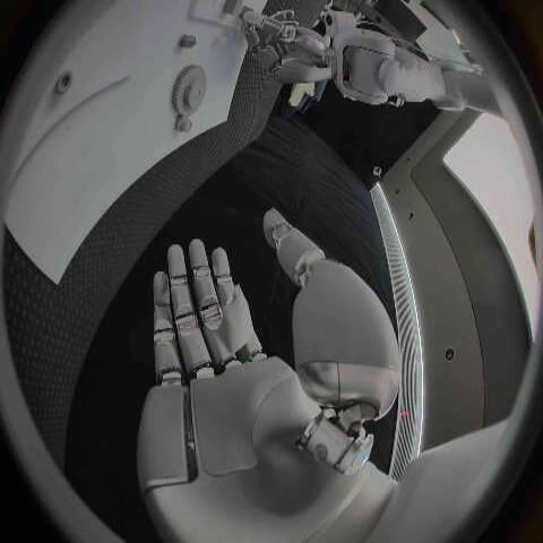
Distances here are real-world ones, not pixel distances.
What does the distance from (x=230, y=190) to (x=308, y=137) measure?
1034 mm

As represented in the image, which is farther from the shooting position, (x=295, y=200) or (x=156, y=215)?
(x=295, y=200)

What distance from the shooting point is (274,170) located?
0.911 metres

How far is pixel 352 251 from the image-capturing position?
0.963 m

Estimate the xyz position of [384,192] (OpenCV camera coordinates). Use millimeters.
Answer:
(1257, -673, 1276)

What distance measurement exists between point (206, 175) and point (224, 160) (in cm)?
9.1

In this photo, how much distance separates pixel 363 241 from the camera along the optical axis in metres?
1.057

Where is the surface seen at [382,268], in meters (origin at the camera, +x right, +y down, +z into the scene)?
(0.980, -0.015, 1.075)

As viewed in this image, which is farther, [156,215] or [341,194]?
[341,194]

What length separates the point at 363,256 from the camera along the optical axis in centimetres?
100.3

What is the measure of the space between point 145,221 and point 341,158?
1767 mm

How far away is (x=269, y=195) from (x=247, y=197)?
140 millimetres

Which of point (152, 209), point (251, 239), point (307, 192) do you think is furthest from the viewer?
point (307, 192)

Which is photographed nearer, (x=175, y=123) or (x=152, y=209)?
(x=175, y=123)

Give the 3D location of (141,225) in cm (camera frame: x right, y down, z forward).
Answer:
(-21.1, -6.1, 20.2)

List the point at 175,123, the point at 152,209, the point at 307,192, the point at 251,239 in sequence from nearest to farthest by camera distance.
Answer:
the point at 175,123 → the point at 152,209 → the point at 251,239 → the point at 307,192

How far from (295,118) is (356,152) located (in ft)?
2.303

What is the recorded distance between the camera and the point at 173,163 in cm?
20.7

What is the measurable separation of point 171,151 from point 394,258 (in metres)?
1.584

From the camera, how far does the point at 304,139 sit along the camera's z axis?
1.186 meters

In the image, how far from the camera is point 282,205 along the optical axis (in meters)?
0.845

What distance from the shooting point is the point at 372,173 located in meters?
1.311

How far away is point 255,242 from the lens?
0.699 metres
